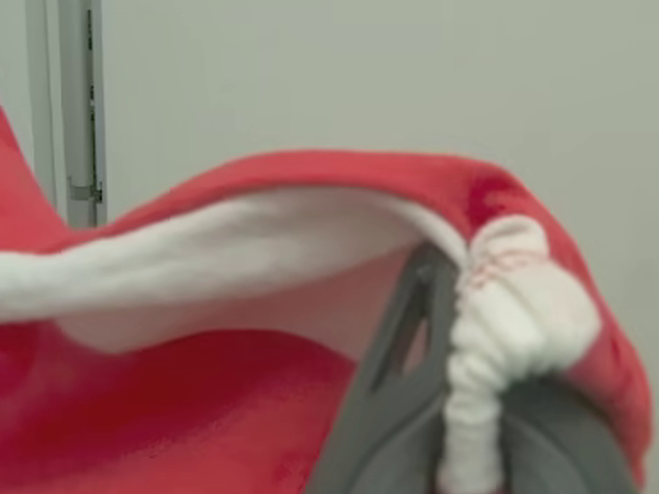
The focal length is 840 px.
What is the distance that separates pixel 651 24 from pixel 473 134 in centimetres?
19.4

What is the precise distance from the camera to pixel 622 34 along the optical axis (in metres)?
0.669

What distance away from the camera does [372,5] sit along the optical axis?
821 mm

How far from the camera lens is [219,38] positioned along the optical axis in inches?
37.73

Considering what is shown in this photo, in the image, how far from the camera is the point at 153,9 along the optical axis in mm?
1017

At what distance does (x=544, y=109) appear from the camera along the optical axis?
0.732 meters

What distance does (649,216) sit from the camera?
69.1 centimetres

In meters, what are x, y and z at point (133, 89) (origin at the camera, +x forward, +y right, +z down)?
(1.083, -0.241, -0.199)

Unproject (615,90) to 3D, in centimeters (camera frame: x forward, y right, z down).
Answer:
(68.4, 24.3, -13.2)

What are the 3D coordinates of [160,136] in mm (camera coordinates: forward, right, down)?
(1073, -205, -138)

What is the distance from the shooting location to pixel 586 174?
28.31 inches

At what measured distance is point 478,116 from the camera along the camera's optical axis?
2.545ft

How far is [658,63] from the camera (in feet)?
2.149
